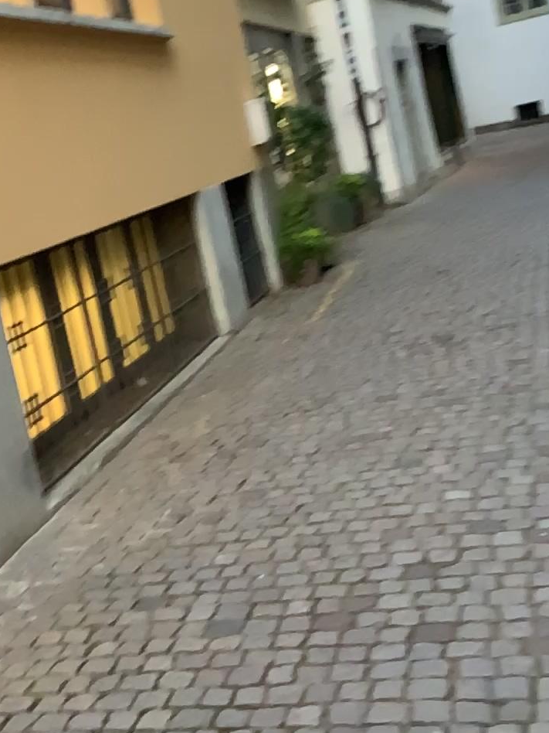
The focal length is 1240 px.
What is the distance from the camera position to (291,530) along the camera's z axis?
431cm

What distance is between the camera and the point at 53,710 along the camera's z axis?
10.8 ft

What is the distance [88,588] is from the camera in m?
4.11

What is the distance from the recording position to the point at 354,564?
12.8 feet

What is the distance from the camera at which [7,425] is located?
15.9ft

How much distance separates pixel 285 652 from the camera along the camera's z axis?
3377mm
